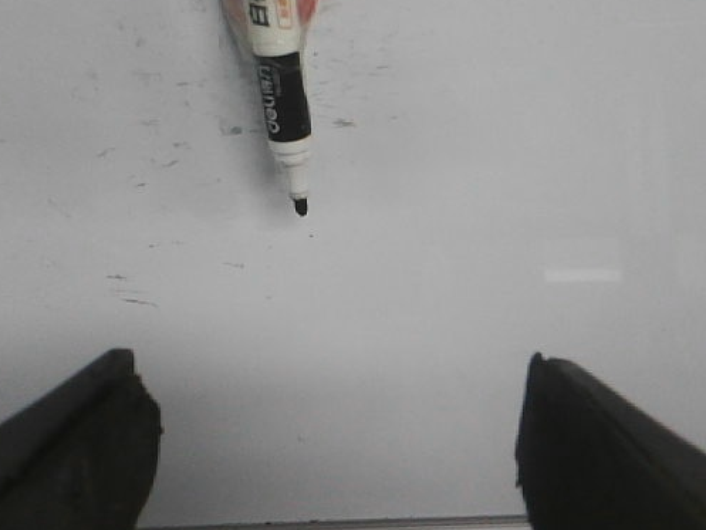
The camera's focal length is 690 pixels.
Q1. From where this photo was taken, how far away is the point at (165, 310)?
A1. 28.6 centimeters

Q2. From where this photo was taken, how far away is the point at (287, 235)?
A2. 26.9 centimeters

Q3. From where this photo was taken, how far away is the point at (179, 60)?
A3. 23.2 centimeters

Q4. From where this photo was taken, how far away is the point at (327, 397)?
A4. 31.4 centimeters

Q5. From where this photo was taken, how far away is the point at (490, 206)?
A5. 26.4 centimeters

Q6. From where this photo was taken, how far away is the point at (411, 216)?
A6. 26.6 centimeters

